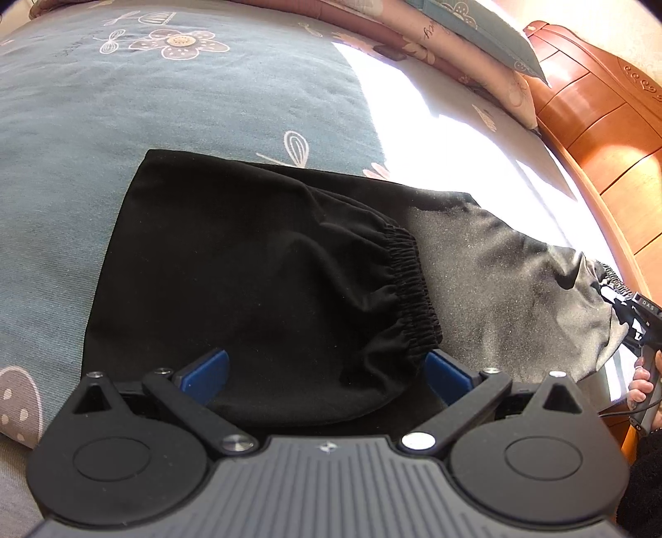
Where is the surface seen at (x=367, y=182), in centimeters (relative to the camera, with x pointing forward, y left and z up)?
(29.3, -4.0, 9.6)

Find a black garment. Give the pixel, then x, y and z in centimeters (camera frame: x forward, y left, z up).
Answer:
(257, 265), at (21.1, 4.8, 1.1)

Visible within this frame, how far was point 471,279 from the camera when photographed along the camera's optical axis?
292 millimetres

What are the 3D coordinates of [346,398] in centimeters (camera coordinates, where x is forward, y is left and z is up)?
(18.2, -1.2, -7.4)

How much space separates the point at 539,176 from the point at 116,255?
88.4cm

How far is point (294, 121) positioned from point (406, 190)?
0.15 meters

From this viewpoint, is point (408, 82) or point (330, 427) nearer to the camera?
point (330, 427)

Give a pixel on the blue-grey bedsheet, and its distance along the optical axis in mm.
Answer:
[83,123], 217 mm

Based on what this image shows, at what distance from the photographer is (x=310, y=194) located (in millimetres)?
237

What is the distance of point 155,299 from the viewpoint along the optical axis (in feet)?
0.57

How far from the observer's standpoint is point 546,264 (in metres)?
0.37

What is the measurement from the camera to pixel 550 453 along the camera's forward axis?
0.152 feet

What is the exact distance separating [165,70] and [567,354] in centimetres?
65.5

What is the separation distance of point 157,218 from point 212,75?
265 mm

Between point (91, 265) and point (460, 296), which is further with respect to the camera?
point (460, 296)

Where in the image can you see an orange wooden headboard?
(599, 108)

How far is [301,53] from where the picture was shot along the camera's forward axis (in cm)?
46.2

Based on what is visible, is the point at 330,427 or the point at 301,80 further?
the point at 301,80

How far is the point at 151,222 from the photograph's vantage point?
0.19m

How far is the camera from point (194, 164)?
0.22 meters
